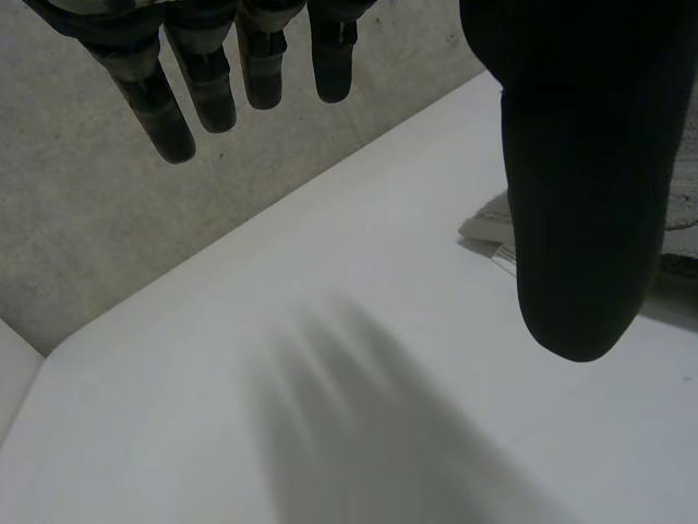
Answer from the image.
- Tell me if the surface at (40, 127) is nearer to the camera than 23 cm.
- no
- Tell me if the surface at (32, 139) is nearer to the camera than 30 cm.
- no
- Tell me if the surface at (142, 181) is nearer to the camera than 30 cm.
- no
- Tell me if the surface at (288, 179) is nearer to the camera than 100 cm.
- yes
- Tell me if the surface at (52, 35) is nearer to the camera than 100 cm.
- yes
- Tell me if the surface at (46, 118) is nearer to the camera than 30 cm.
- no
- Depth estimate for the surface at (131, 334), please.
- approximately 49.8 cm
